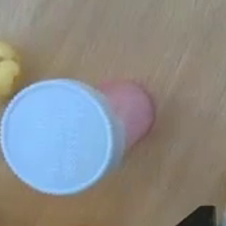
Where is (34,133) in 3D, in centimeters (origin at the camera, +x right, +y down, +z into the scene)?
(-1.7, 0.5, 10.6)

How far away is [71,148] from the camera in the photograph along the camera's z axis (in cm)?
10.4

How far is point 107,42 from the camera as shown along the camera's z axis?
162 millimetres

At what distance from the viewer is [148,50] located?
159mm

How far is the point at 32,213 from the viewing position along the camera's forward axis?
0.18m

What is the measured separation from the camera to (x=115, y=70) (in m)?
0.16

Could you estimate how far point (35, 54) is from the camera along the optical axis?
0.557 feet

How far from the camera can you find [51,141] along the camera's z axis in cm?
10.5

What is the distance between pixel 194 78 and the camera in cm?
15.5

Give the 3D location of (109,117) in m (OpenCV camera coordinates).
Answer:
(0.000, 0.001, 0.103)

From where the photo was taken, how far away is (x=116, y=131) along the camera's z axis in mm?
104
